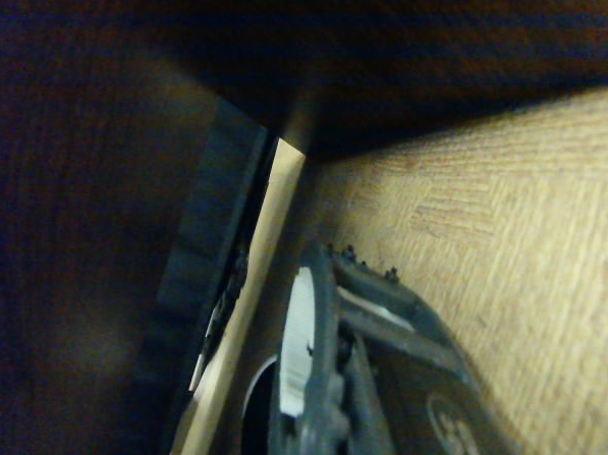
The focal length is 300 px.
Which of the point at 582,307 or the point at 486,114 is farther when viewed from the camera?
the point at 486,114

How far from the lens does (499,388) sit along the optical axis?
68 mm

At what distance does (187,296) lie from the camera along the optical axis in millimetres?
468

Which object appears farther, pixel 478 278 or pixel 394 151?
pixel 394 151

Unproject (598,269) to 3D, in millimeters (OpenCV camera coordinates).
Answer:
(53, 7, 57)

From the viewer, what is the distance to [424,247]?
0.328 ft

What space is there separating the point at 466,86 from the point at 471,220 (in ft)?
0.126

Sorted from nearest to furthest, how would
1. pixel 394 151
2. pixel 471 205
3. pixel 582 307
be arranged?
pixel 582 307
pixel 471 205
pixel 394 151

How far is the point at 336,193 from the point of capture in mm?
186

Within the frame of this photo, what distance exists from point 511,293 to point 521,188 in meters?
0.025

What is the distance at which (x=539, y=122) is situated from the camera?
7.6cm

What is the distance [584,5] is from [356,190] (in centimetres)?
11.2

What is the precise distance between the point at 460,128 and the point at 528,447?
0.084 meters

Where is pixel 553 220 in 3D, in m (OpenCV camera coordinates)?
(0.053, -0.002, 0.067)

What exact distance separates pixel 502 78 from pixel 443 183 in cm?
3.4

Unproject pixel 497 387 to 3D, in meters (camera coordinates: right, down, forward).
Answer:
(0.040, 0.033, 0.068)

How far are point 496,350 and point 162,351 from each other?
484 mm

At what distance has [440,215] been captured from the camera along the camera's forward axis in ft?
0.320

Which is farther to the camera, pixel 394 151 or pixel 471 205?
pixel 394 151

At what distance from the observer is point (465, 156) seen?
9.5 cm

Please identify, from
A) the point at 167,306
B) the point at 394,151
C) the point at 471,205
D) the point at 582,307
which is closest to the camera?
the point at 582,307

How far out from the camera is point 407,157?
0.124 metres

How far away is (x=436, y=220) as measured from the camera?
98 millimetres
